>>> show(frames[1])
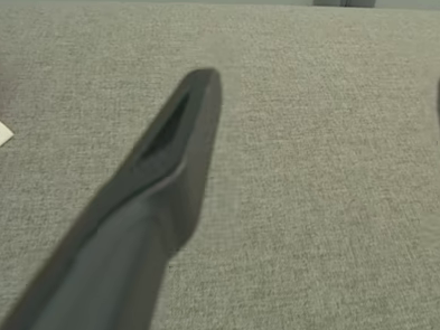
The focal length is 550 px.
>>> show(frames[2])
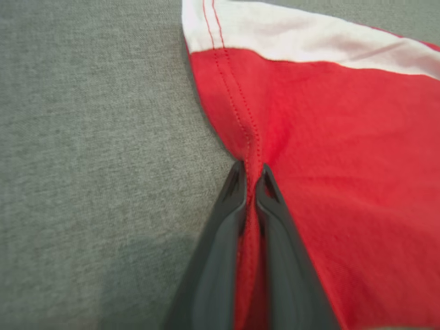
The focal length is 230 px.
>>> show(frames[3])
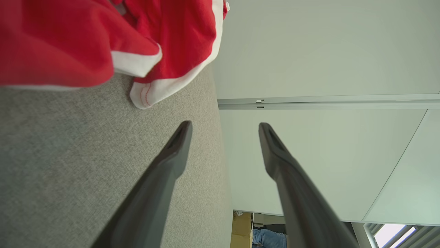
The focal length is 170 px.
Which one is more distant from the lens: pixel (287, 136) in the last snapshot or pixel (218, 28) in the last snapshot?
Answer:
pixel (287, 136) in the last snapshot
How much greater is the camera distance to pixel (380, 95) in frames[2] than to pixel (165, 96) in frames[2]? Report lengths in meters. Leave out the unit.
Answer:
0.026
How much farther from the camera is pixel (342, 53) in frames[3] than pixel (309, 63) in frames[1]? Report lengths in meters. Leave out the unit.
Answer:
0.238
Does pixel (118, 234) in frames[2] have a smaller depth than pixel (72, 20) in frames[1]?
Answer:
yes
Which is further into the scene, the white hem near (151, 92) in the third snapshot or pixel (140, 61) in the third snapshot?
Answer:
white hem near (151, 92) in the third snapshot
